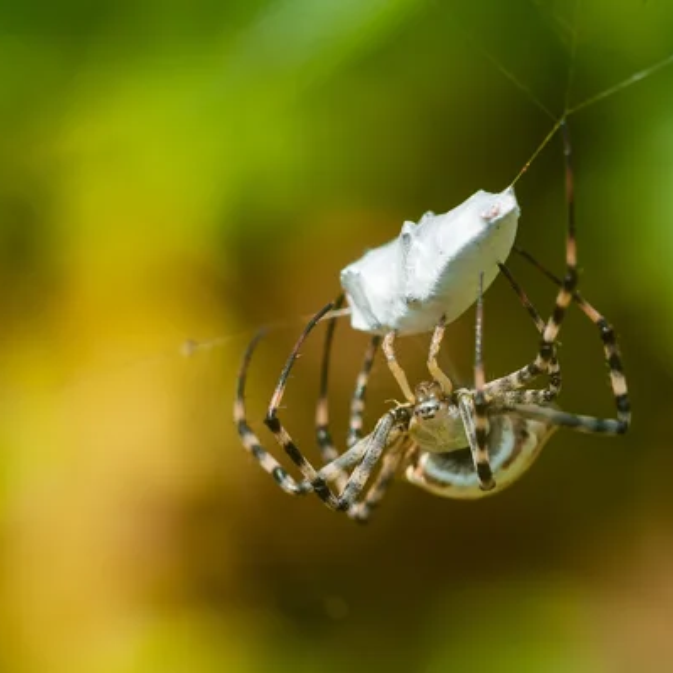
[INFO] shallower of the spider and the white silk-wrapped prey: the white silk-wrapped prey
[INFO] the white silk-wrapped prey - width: 1.1 cm
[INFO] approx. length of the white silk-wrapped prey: 2.0 cm
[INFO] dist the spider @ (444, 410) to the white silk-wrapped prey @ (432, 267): 3.3 cm
